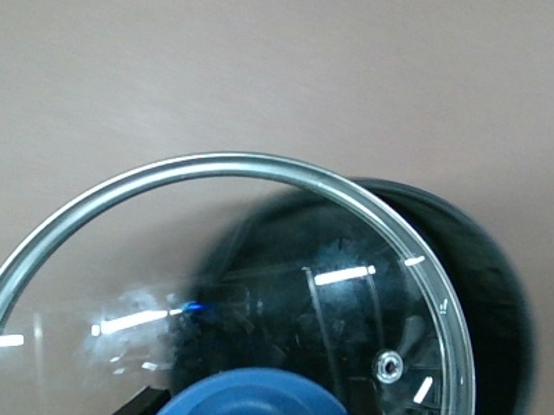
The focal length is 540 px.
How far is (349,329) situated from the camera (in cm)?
20.4

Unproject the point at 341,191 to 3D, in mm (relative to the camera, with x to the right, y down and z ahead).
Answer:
(22, -6, 186)

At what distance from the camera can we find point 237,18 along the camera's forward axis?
1.017 feet

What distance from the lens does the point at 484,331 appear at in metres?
0.268

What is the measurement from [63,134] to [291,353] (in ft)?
0.626

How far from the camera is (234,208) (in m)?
0.314

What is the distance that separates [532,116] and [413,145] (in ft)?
0.248

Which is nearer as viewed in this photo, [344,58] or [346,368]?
[346,368]

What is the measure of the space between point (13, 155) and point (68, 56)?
6.5 cm

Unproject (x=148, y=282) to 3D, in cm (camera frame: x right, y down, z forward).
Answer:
(-7.1, 4.2, 30.1)

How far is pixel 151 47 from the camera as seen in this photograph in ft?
1.013

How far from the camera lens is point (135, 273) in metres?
0.303

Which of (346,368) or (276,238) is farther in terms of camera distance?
(276,238)

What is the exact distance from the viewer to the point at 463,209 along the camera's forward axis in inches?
12.63

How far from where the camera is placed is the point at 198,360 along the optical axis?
228 mm

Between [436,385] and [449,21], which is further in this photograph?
[449,21]

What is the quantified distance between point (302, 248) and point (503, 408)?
0.470 ft

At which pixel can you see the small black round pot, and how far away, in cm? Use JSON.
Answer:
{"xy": [492, 293], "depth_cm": 27.7}
